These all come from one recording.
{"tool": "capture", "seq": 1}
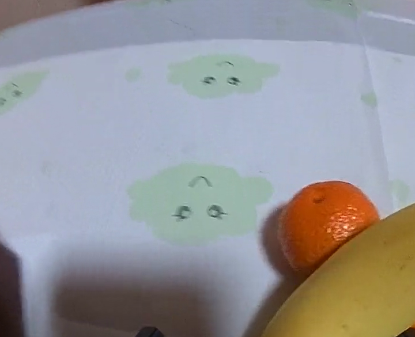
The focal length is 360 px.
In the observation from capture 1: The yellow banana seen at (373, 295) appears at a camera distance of 8.3cm.
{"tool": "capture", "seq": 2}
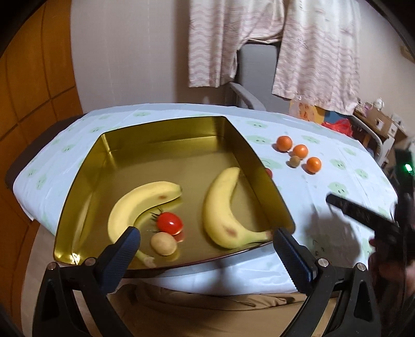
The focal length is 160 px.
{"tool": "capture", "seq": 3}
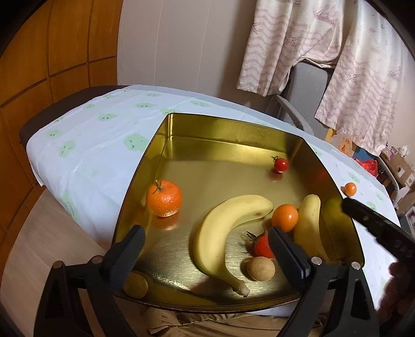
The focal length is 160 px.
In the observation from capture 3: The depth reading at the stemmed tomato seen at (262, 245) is 15.0cm.
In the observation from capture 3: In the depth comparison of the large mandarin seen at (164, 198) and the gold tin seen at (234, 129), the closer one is the large mandarin.
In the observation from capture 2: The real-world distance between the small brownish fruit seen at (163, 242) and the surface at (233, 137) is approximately 22.8cm.
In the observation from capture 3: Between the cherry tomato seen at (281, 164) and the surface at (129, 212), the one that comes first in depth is the surface at (129, 212).
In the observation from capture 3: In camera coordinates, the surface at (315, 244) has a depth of 14.4cm.
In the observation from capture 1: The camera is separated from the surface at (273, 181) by 16.8cm.
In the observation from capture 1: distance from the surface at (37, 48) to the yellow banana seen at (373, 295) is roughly 32.7cm
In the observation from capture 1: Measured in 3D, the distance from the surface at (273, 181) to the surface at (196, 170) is 3.9cm.
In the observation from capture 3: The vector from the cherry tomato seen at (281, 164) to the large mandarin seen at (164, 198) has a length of 21.0cm.
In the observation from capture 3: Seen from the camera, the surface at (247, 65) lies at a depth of 81.7cm.
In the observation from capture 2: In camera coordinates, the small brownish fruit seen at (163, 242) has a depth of 16.2cm.
